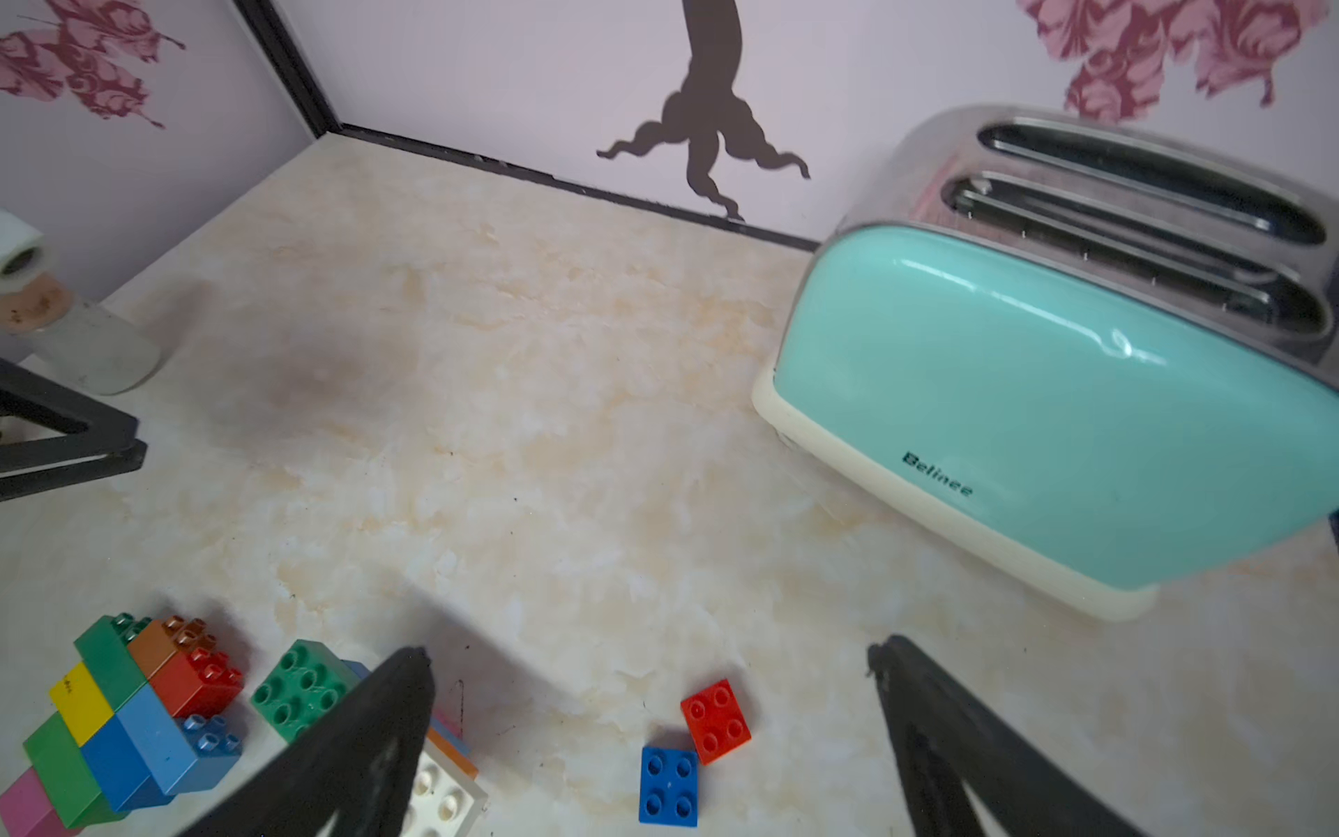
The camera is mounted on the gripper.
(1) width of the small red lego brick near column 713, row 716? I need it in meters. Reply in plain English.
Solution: The real-world width of the small red lego brick near column 713, row 716 is close to 0.032 m.
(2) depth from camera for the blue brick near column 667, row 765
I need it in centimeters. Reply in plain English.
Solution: Seen from the camera, the blue brick near column 667, row 765 lies at a depth of 27.2 cm.
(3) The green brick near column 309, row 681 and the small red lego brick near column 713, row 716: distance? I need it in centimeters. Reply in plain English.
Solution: The distance from the green brick near column 309, row 681 to the small red lego brick near column 713, row 716 is 22.7 cm.
